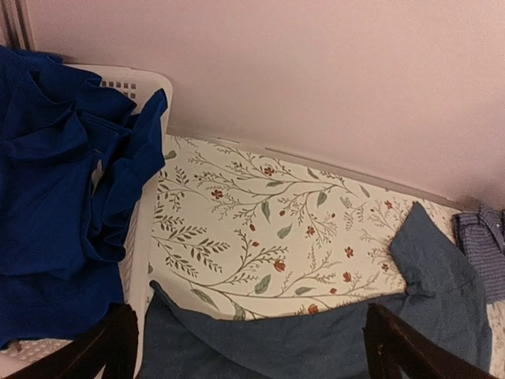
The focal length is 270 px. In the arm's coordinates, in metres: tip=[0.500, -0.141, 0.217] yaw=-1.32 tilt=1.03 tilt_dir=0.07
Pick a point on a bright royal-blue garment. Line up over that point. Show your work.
Bright royal-blue garment: at (69, 129)
Where the gripper would land: (195, 329)
Gap right in the picture ≈ -0.191 m
Gap up in the picture ≈ 0.202 m
Picture right, in the arm's axes = (cos(yaw), sin(yaw)) = (cos(-1.32), sin(-1.32)) = (0.248, -0.969)
Picture up, in the arm's axes = (-sin(yaw), cos(yaw)) = (0.969, 0.248)
Move = gap right × picture right + gap up × picture up = -0.191 × (0.248, -0.969) + 0.202 × (0.969, 0.248) = (0.148, 0.235) m
Target = tip + move = (0.500, -0.141) + (0.148, 0.235) = (0.648, 0.094) m
Length of the move = √(0.148² + 0.235²) = 0.278 m
Lined up already (within 0.02 m)? 0.278 ≥ 0.02, so no
